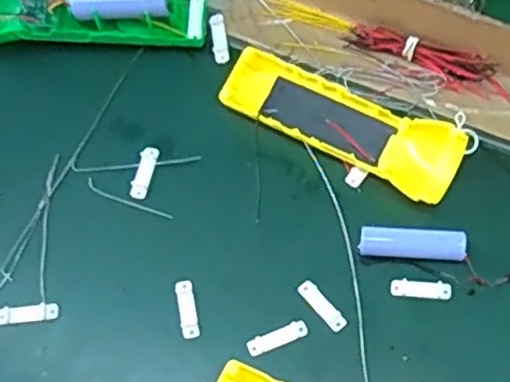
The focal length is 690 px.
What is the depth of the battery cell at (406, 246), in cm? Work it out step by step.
Edges: (358, 241), (467, 246)
Actual span ≈ 6.9 cm
Apparent span = √((467 - 358)² + (246 - 241)²) = 109 px
Depth = focal length · actual span / apparent span = 690 · 6.9 / 109 = 43.7 cm
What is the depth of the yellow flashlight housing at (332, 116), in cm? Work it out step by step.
Edges: (233, 63), (456, 174)
Actual span ≈ 16.5 cm
Apparent span = √((456 - 233)² + (174 - 63)²) = 249 px
Depth = focal length · actual span / apparent span = 690 · 16.5 / 249 = 45.7 cm
